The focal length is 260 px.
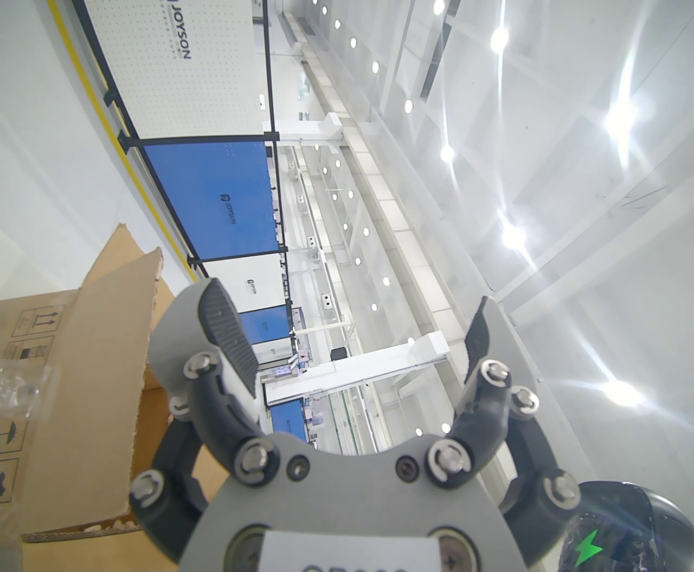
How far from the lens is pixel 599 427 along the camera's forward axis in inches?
138.22

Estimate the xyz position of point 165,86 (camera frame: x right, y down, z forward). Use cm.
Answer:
(-127.6, -134.4, 163.6)

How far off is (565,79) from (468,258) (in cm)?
308.8

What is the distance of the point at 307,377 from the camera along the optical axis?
19.339ft

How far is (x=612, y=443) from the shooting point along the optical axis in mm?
3343

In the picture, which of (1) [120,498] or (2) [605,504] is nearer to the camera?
(1) [120,498]

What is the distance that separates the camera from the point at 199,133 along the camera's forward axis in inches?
76.06

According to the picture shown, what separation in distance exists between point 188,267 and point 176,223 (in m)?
0.576

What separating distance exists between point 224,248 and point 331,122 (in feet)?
20.385

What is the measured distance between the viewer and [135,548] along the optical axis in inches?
10.16

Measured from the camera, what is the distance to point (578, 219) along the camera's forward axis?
3.529 m

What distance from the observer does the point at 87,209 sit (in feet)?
4.557

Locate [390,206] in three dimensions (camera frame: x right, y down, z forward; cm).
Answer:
(95.7, -206.9, 674.6)

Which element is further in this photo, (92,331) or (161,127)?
(161,127)

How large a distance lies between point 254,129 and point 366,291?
604.0 cm

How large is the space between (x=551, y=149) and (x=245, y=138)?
4.153 metres

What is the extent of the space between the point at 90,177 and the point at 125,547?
2.012m

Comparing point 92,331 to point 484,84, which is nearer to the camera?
point 92,331

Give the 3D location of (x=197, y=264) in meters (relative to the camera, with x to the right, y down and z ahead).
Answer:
(-1.853, -0.255, 3.024)

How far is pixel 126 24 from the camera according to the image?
1323mm

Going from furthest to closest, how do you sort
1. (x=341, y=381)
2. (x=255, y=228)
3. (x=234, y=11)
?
(x=341, y=381)
(x=255, y=228)
(x=234, y=11)

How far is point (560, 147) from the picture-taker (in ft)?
11.587

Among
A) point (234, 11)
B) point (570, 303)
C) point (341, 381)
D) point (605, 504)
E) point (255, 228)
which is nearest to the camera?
point (605, 504)
